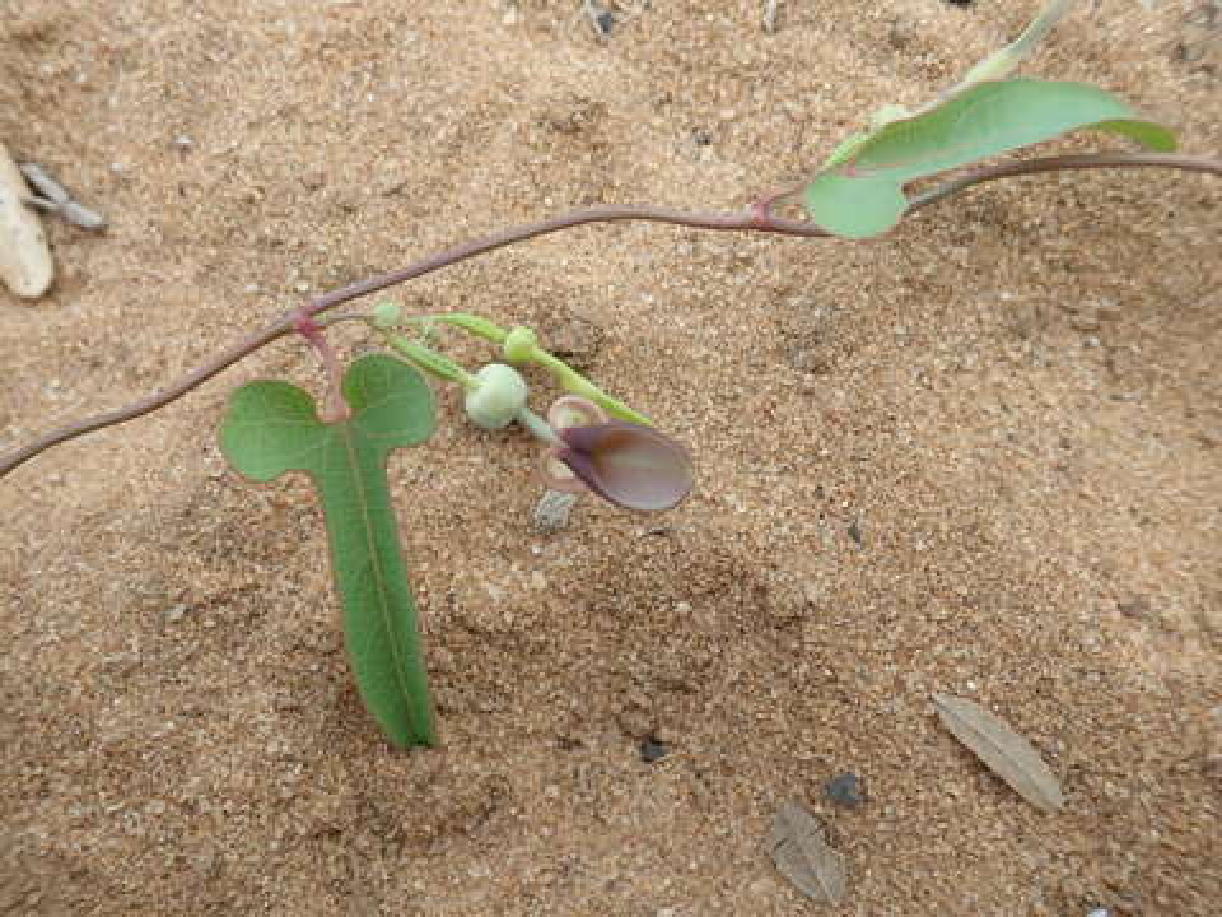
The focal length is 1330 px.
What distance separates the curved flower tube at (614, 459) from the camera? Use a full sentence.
The camera is separated from the curved flower tube at (614, 459) by 16.2 centimeters.
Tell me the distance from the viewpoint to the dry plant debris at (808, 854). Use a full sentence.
The dry plant debris at (808, 854) has a depth from the camera of 16.4 centimeters.
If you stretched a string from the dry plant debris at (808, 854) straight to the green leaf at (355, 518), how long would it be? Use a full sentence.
In the real scene, the dry plant debris at (808, 854) and the green leaf at (355, 518) are separated by 6.9 centimeters, point to point.
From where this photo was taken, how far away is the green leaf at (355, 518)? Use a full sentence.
From the lens, the green leaf at (355, 518) is about 15.8 centimeters away.
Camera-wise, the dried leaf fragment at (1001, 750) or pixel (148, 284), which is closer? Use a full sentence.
Of the dried leaf fragment at (1001, 750) and pixel (148, 284), the one in front from the camera's view is the dried leaf fragment at (1001, 750).
